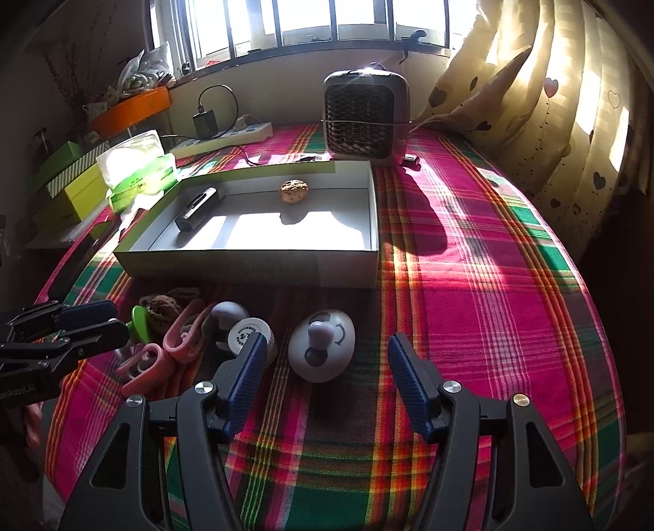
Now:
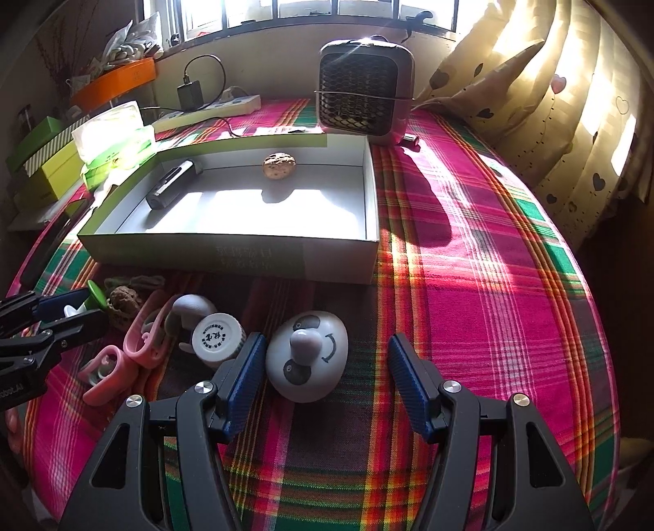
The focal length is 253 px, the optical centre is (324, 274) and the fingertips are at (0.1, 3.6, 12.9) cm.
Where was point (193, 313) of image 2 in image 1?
[229, 316]
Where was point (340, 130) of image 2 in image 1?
[346, 155]
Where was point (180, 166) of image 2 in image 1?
[204, 192]
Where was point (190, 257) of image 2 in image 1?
[222, 270]
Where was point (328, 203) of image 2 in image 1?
[337, 222]
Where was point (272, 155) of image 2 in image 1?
[287, 182]
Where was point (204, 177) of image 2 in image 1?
[227, 202]
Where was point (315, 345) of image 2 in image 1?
[328, 332]
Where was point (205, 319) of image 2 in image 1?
[240, 322]
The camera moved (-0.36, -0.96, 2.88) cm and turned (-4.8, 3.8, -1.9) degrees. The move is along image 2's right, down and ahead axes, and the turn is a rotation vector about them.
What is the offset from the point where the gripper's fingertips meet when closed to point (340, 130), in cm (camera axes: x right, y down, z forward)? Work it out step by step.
Match in image 1: (346, 155)
Lens distortion: too large to triangulate
Estimated depth ≈ 26.6 cm
Right of the camera ≈ 1.9 cm
Down from the camera ≈ -17.3 cm
From the fingertips = (right, down, depth) − fingertips = (1.9, -17.3, 26.6) − (0.1, 3.6, 12.9) = (1.8, -20.9, 13.7) cm
Between the fingers? no
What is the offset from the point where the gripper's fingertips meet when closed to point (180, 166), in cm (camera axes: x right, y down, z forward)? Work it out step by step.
Match in image 1: (204, 192)
Lens distortion: too large to triangulate
Estimated depth ≈ 21.1 cm
Right of the camera ≈ -14.9 cm
Down from the camera ≈ -11.2 cm
From the fingertips = (right, down, depth) − fingertips = (-14.9, -11.2, 21.1) − (0.1, 3.6, 12.9) = (-15.0, -14.8, 8.2) cm
Between the fingers? no
